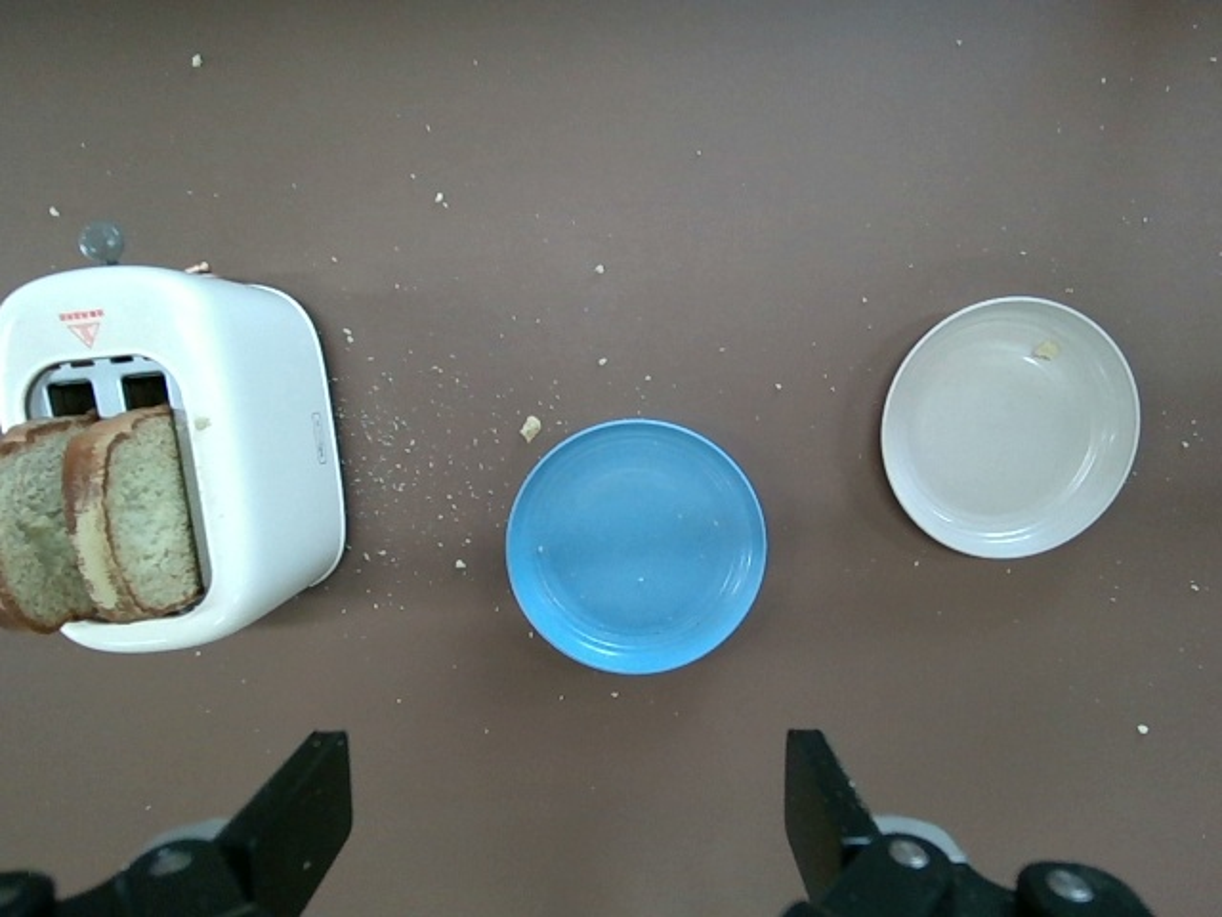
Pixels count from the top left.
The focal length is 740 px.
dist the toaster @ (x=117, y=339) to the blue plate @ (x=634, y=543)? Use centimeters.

36.3 centimeters

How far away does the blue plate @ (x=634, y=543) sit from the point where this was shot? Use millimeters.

580 millimeters

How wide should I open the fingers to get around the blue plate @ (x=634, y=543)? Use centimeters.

19.7 centimeters

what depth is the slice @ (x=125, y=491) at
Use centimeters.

37.4 centimeters

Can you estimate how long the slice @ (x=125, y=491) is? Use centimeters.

10.5 centimeters

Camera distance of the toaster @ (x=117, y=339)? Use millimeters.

405 millimeters

